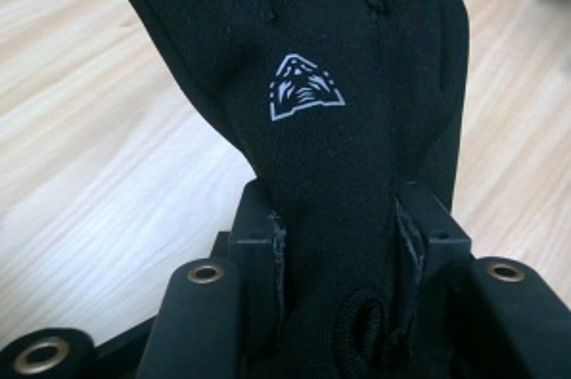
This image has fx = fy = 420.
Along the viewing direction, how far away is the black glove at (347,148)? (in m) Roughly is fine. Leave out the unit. 0.09
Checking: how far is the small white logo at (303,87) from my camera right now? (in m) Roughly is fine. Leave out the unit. 0.10
